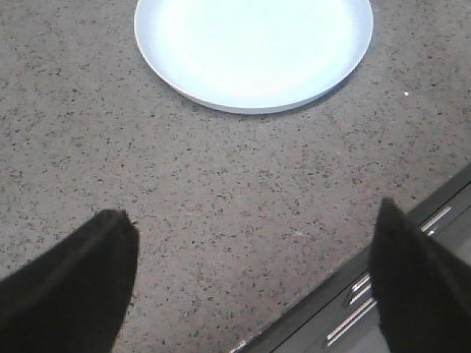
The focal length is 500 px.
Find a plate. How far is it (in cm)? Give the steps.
Location: (251, 25)
Endpoints: (134, 26), (372, 26)
Size in the image = 372 − 134 = 238 px
True size ≈ 18.1 cm
Depth = focal length × true size ÷ size in the image = 500 × 18.1 ÷ 238 = 38.0 cm
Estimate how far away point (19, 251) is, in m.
0.303
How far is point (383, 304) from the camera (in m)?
0.110
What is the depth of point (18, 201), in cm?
32.1
